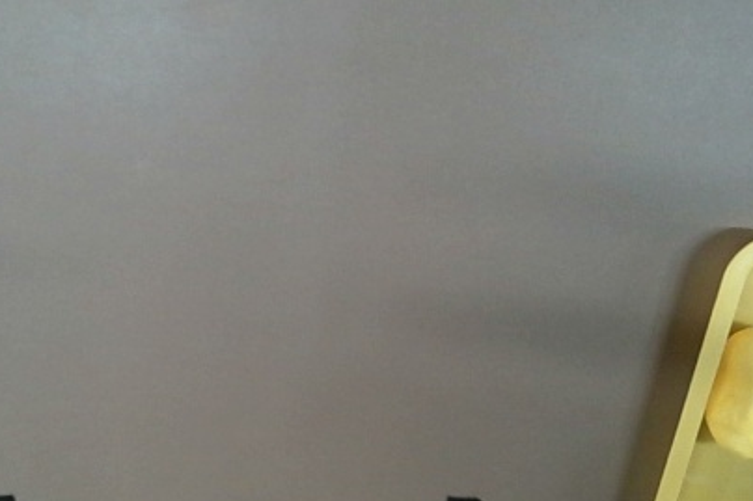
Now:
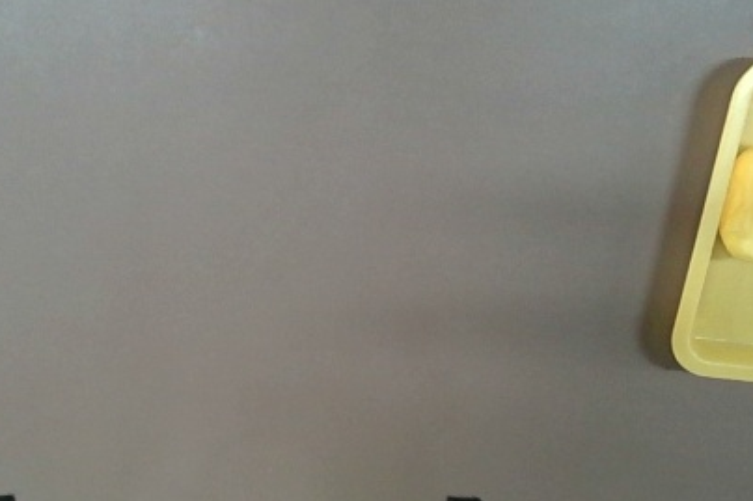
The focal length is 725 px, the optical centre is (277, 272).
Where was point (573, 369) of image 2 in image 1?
out of view
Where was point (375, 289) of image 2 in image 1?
[319, 443]
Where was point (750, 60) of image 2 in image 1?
[750, 232]
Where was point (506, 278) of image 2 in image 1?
[464, 443]
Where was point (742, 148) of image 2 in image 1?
[737, 326]
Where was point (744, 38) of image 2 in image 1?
[743, 205]
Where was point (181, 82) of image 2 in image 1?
[119, 208]
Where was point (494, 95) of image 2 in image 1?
[460, 248]
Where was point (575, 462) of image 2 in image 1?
out of view
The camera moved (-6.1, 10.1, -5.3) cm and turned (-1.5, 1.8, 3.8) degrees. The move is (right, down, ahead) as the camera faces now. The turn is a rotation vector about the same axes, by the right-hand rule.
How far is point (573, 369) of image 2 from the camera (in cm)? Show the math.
Same point in image 1: out of view, so can't triangulate
Depth by eye ≈ 62.6 cm
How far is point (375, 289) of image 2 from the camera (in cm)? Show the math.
Same point in image 1: (319, 443)
Lens distortion: small
With the camera's turn undone = (319, 443) rotated by (1.5, -1.8, -3.8) degrees = (307, 420)
Shift in y = 420 − 289 = 131 px
Pixels from centre = 420 − 272 = 148 px
Depth = (focal length × move down − pixels from centre × move ahead) ÷ shift = (725 × 10.1 − 148 × (-5.3)) ÷ 131 = (7322.5 − (-784.4)) ÷ 131 = 8106.9 ÷ 131 = 61.9 cm
